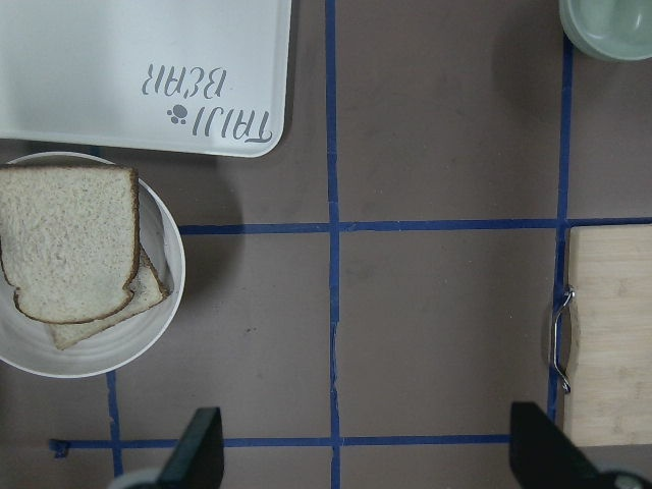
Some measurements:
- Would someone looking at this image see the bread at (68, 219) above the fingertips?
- Yes.
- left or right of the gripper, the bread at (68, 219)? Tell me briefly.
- The answer is left.
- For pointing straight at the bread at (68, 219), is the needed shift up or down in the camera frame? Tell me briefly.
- Up, in the image.
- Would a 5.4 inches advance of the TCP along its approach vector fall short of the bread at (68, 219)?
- Yes.
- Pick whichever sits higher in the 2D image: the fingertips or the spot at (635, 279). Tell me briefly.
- The spot at (635, 279) is higher in the 2D image.
